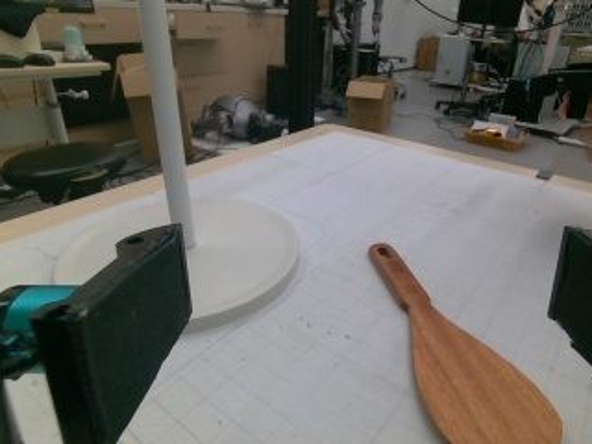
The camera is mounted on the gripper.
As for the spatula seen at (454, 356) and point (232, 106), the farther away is point (232, 106).
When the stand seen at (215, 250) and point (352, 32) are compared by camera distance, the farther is point (352, 32).
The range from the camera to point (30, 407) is 0.8 ft.
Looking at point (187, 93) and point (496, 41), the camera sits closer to point (187, 93).
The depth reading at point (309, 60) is 5.1 ft.
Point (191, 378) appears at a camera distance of 0.9 ft.
